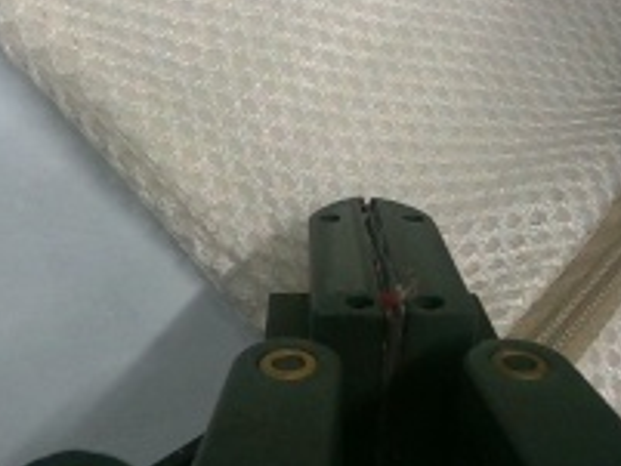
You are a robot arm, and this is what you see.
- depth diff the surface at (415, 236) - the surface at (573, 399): 0.027 meters.
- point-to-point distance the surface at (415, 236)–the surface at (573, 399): 0.033 meters.
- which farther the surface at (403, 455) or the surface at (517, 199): The surface at (517, 199).
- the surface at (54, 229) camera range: 0.105 meters.
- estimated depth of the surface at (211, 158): 0.110 meters.
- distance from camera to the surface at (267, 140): 0.113 meters.
